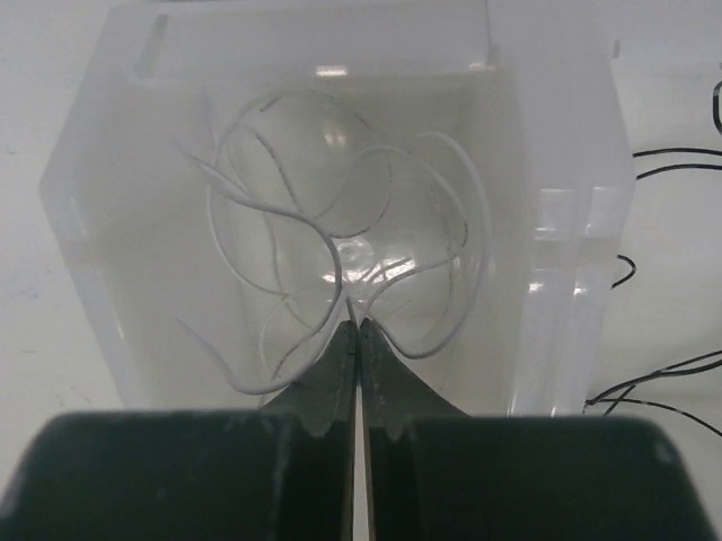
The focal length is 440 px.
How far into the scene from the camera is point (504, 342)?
116 millimetres

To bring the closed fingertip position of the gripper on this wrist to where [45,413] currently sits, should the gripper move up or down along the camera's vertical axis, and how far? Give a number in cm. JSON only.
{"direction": "down", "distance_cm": 6.0}

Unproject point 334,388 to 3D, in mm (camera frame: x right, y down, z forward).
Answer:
(-6, 22, 88)

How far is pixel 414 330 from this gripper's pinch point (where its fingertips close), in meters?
0.056

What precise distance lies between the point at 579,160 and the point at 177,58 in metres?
0.105

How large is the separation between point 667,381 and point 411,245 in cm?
13.6

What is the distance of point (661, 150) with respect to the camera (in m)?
0.157

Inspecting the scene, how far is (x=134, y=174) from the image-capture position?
0.388 feet

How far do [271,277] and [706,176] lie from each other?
0.174 meters

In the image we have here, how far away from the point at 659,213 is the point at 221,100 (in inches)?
6.66

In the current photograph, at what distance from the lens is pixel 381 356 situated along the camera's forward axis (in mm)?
108

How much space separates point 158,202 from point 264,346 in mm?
99

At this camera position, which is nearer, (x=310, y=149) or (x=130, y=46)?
(x=130, y=46)

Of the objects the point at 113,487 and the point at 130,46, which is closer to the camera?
the point at 113,487

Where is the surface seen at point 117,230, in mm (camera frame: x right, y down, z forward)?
(-63, -12, 112)

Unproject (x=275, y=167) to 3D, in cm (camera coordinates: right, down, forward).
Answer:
(-3.4, -4.3, 17.1)

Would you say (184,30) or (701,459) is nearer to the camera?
(184,30)

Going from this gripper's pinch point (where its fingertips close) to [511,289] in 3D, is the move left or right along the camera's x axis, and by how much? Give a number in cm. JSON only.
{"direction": "right", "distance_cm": 3.8}

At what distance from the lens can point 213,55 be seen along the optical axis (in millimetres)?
117

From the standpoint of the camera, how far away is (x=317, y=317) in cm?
20.0

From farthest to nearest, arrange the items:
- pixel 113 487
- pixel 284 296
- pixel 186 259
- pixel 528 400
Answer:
pixel 284 296
pixel 186 259
pixel 528 400
pixel 113 487

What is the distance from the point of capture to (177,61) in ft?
0.386

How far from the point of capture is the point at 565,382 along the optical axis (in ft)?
0.377

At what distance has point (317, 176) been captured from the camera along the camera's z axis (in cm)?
17.1

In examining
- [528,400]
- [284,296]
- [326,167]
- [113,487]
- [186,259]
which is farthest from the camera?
[284,296]

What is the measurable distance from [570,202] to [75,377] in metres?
0.254

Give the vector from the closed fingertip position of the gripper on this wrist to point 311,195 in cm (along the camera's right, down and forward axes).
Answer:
(-1.9, -5.0, 2.5)
